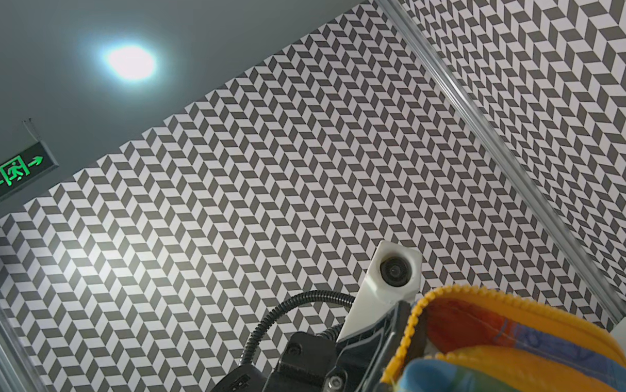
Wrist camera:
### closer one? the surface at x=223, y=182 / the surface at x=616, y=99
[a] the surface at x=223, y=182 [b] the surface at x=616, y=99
b

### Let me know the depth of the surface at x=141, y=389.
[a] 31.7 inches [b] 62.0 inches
a

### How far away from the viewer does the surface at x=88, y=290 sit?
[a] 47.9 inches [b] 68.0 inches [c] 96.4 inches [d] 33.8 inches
d

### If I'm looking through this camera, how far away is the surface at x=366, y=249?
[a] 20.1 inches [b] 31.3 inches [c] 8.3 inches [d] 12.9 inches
b

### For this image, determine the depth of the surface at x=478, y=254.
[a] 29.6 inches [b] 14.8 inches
a

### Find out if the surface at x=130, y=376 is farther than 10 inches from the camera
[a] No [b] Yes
b

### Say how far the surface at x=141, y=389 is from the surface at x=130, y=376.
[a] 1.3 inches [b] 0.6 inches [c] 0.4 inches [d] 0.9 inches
a

